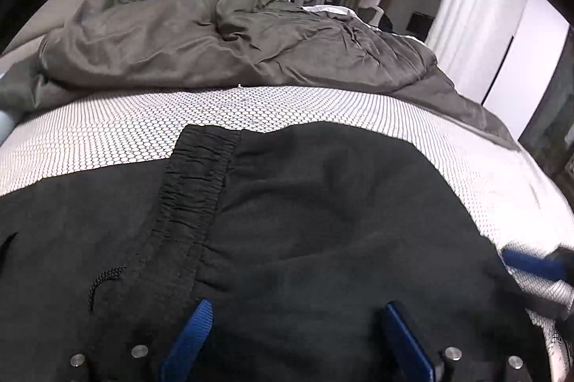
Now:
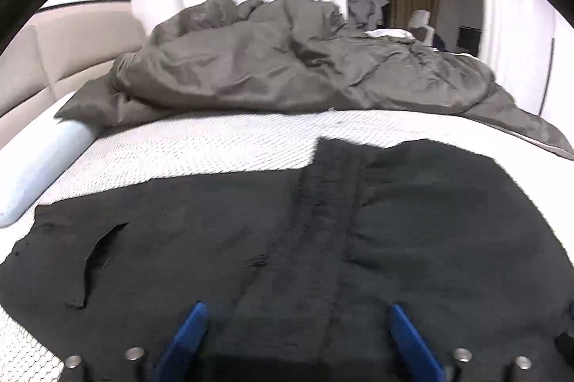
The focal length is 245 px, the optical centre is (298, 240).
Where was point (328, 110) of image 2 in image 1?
[237, 87]
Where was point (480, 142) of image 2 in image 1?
[402, 125]
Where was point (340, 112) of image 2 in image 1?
[248, 88]
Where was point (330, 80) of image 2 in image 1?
[242, 54]
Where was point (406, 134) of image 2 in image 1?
[312, 114]
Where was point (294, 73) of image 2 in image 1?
[206, 48]
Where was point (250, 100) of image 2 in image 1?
[157, 78]
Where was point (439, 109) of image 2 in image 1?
[364, 88]
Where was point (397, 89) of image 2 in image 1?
[318, 65]
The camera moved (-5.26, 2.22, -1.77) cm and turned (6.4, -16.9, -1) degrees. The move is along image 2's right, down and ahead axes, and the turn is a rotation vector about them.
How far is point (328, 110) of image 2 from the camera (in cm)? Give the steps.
Match in image 1: (237, 87)
Lens distortion: too large to triangulate
Depth by eye ≈ 45.9 cm
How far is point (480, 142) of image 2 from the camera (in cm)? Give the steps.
Match in image 1: (402, 125)
Lens distortion: too large to triangulate
Depth by eye ≈ 39.8 cm
